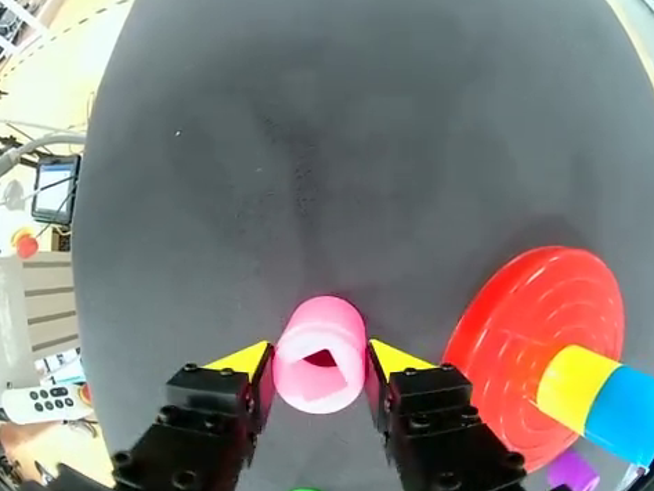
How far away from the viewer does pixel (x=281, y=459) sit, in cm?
~14.5 cm.

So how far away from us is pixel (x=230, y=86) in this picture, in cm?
~15.2 cm.

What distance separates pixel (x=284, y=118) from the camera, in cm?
~15.1 cm.

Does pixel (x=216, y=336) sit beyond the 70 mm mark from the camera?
Yep.

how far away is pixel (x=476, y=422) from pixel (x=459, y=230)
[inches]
~4.3 in.

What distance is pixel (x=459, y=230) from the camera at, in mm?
~148 mm.

